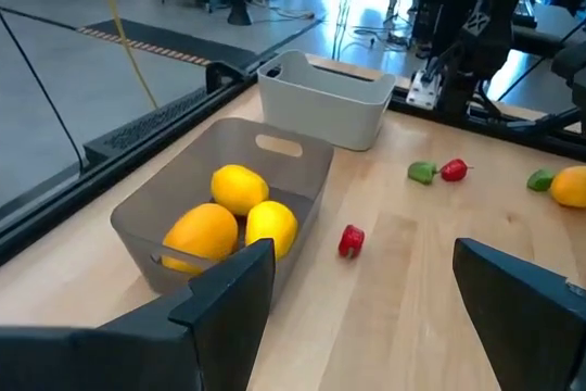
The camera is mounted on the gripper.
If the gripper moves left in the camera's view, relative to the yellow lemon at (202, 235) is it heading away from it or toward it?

Toward it.

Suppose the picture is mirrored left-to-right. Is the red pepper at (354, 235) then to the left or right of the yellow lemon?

Left.

